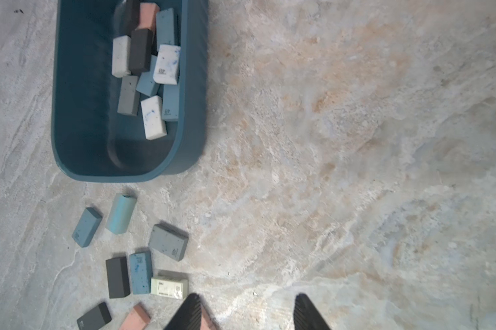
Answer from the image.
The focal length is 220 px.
Operator: Which is nearer to the fingers' tips: the grey eraser at pixel x=167, y=242 or the teal storage box at pixel x=102, y=149?
Robot: grey eraser
Operator: Vertically, in the tool's frame, how far is it from the tool tip's line to the pink eraser at pixel x=136, y=322 in mm? Count down as positive.
Robot: +171
Operator: tcp to the pink eraser at pixel x=136, y=322 along the approach axis, how far
I need it in mm.
Robot: 102
Operator: From fingertips to the black eraser at pixel x=96, y=317, what's the distance in mm?
Robot: 291
Operator: Estimate the left/right move needed to align the gripper with the pink eraser at pixel x=136, y=322. I need it in mm. Positive means right.
Robot: -134
Operator: Tell me how much farther the gripper must advance to line up with the grey-blue eraser at pixel x=89, y=221. I need it in mm.
Robot: 174
Operator: side-to-side offset of the grey-blue eraser at pixel x=89, y=221 from fingertips
I need it in mm. Use signs: + is right.
Robot: -209
